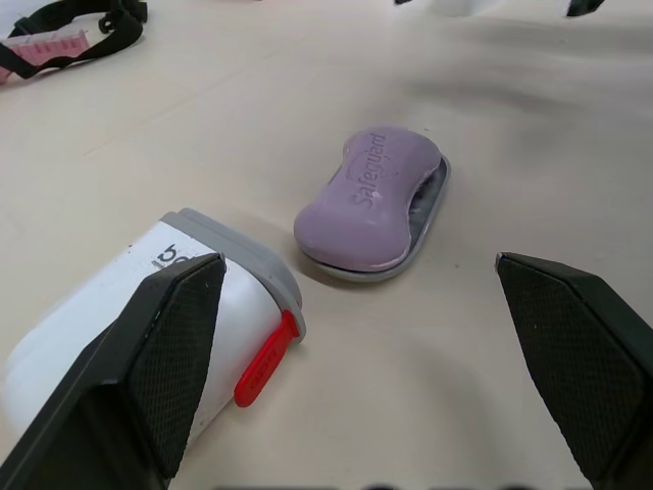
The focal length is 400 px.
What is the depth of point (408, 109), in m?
0.269
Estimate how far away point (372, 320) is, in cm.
15.3
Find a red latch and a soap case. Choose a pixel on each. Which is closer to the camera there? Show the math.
Red latch: pixel (259, 358), depth ~ 12.5 cm
Soap case: pixel (425, 206), depth ~ 18.3 cm
Comparison: 12.5 < 18.3
Closer: red latch
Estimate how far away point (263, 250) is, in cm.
14.3
